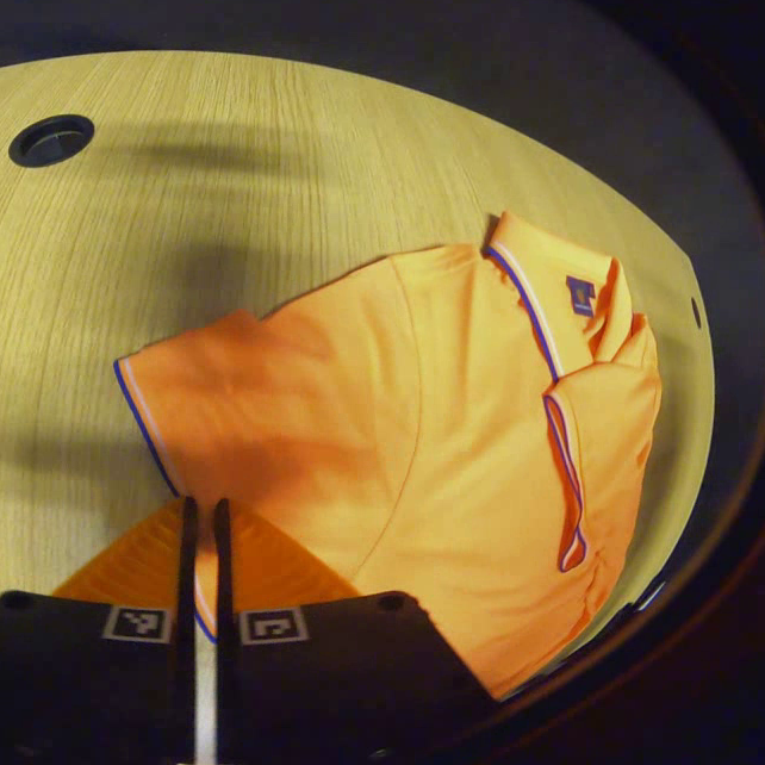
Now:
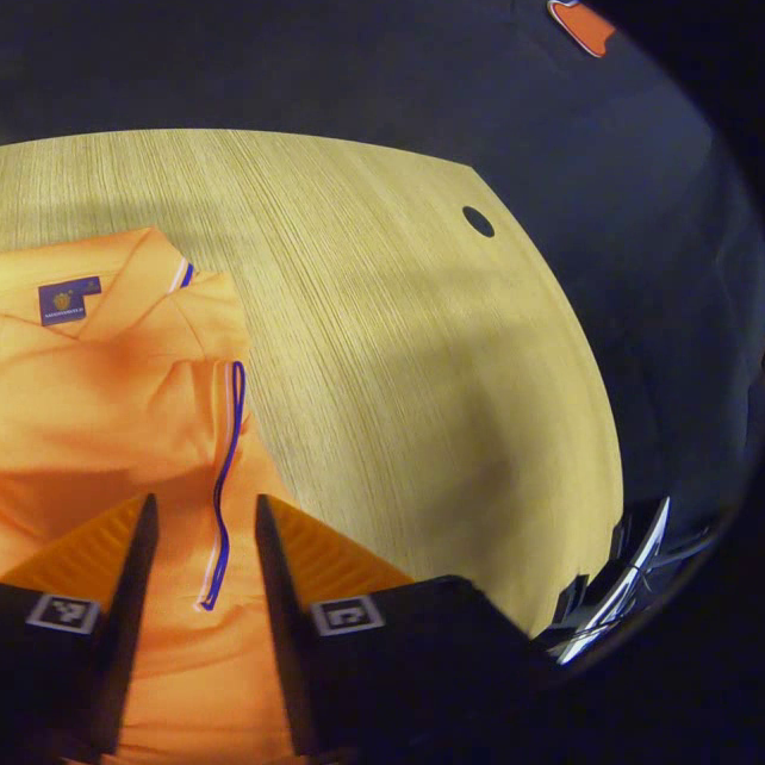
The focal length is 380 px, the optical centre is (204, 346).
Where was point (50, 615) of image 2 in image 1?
on the gripper
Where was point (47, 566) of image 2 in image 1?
on the gripper
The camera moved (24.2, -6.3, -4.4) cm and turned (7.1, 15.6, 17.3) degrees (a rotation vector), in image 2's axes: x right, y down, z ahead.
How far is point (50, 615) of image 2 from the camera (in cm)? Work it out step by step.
Match in image 1: it moves with the camera, so can't triangulate
Estimated depth ≈ 5.7 cm
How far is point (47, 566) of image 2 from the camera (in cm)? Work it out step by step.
Match in image 1: it moves with the camera, so can't triangulate
Estimated depth ≈ 8.3 cm
